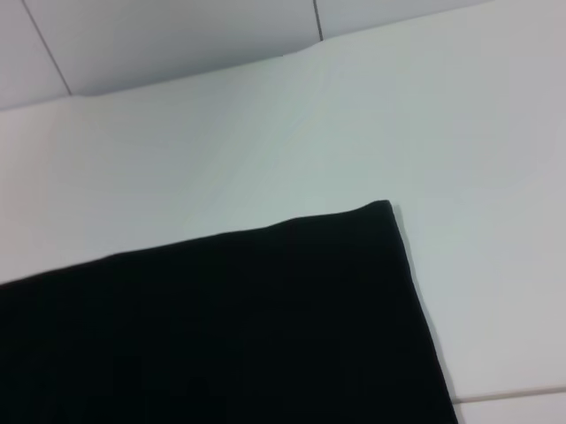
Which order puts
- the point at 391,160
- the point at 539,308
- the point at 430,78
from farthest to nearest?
the point at 430,78, the point at 391,160, the point at 539,308

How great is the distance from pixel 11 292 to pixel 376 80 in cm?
44.8

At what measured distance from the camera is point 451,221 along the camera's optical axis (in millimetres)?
415

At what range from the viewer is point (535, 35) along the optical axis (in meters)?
0.640

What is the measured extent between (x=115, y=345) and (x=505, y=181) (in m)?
0.328

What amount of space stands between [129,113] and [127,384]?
0.472 metres

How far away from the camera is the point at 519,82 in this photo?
1.838 ft

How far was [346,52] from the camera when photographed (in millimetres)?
736

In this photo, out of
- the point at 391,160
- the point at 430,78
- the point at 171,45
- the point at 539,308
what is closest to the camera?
the point at 539,308

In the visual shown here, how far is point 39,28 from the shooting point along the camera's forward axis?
76.7 cm

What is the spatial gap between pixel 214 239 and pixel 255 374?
0.501 ft

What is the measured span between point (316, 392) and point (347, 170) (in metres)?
0.238

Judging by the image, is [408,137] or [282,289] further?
[408,137]

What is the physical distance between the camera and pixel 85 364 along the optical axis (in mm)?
382

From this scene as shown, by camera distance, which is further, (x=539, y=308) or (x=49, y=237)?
(x=49, y=237)

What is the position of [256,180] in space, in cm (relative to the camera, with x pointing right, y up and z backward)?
(-3.1, 3.2, -52.4)

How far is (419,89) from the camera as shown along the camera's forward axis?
1.963 ft

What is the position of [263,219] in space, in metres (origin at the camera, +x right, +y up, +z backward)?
(-0.023, -0.006, -0.471)

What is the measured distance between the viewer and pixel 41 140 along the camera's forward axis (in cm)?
74.3

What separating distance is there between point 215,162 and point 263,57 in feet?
0.959

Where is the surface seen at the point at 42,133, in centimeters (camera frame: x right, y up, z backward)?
(-34.6, 11.2, -76.0)

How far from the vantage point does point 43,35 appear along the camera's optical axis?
77.2cm

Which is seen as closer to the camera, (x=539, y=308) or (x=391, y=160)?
(x=539, y=308)
